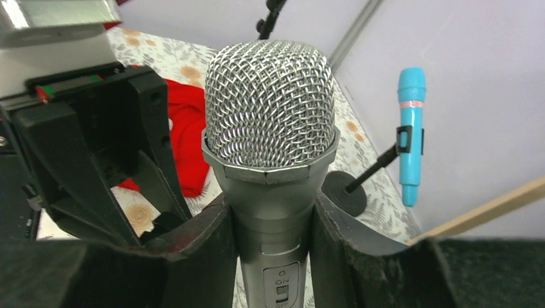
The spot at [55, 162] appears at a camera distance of five inches.
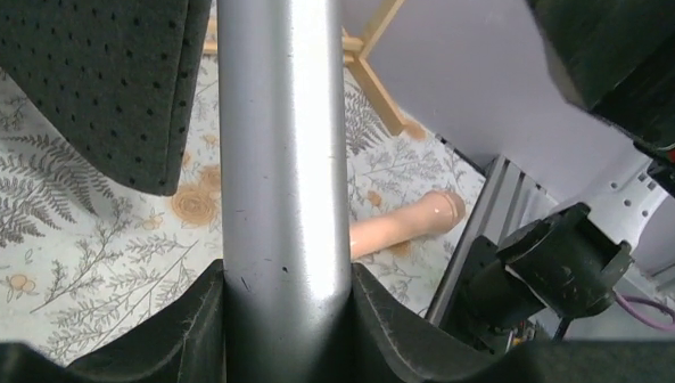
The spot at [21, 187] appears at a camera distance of fourteen inches.
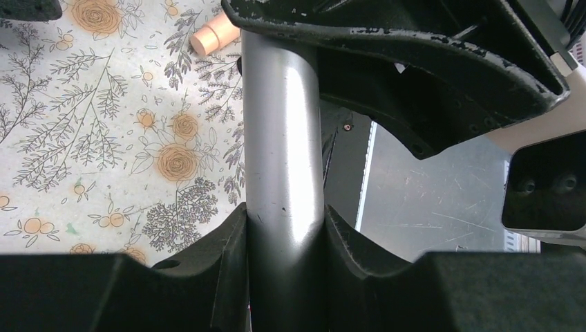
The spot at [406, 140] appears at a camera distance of seven inches.
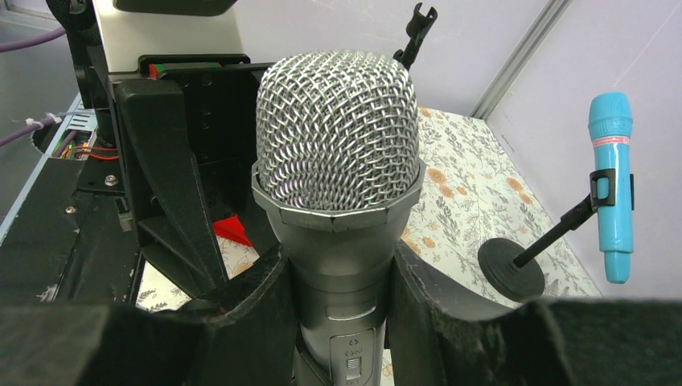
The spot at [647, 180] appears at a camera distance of twenty-two inches.
